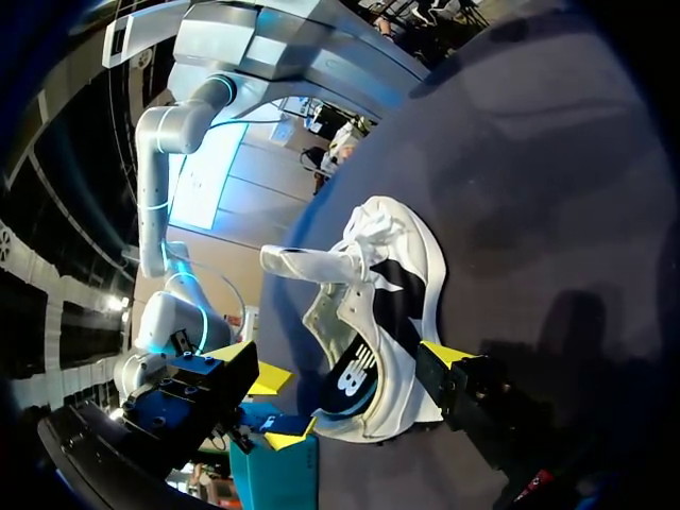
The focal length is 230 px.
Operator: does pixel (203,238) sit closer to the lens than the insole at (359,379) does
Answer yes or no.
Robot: no
